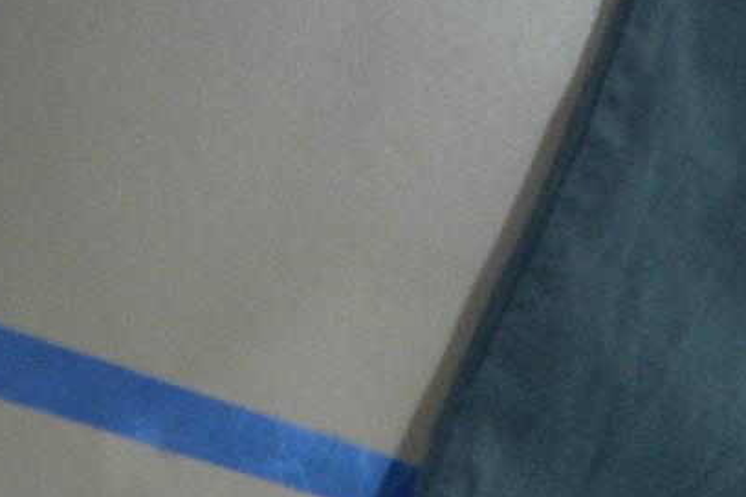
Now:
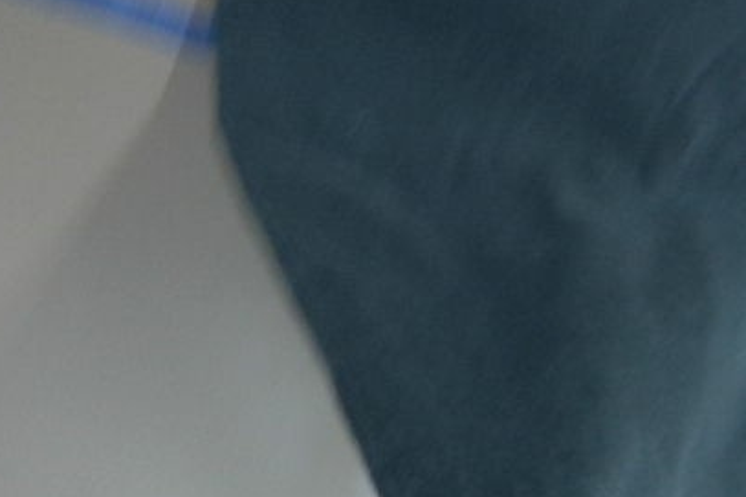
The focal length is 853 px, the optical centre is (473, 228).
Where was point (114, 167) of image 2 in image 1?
out of view
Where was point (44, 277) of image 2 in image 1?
out of view
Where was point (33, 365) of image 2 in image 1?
out of view
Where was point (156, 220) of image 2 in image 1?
out of view
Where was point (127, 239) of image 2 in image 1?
out of view
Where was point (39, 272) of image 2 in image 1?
out of view
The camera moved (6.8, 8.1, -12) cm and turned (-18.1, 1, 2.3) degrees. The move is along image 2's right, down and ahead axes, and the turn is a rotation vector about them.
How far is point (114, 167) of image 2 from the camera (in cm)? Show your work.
In image 1: out of view, so can't triangulate
Estimated depth: about 28.6 cm
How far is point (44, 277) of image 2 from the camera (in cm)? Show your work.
In image 1: out of view, so can't triangulate
Estimated depth: about 29.2 cm
